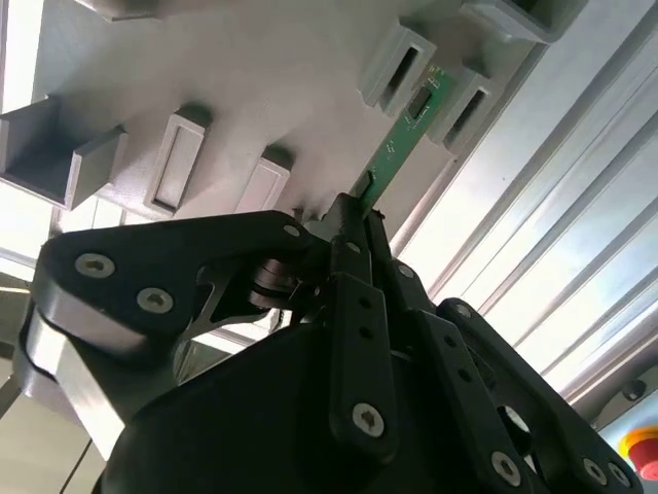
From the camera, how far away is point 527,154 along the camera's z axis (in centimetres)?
22.2

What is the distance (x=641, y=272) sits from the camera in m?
0.260

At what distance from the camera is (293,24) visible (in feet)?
0.610

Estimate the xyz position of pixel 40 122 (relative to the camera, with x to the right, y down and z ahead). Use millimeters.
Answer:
(-142, -60, 199)

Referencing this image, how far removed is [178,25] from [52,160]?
3.78 inches

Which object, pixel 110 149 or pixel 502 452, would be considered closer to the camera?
pixel 502 452

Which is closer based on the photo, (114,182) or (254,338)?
(114,182)

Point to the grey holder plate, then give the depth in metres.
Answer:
(257, 82), 0.200 metres

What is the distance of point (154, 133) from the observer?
0.704ft

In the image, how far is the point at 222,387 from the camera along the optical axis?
0.222 ft

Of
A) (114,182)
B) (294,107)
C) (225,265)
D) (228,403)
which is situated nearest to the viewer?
(228,403)

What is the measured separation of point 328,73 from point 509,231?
143 mm

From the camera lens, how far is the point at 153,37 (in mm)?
190

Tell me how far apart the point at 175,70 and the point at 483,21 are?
147 mm

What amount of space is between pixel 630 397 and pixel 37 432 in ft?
5.625

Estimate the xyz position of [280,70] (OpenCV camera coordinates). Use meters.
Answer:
(-0.023, -0.084, 0.197)

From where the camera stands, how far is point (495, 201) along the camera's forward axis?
9.35 inches

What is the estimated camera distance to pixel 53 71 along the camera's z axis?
0.200m
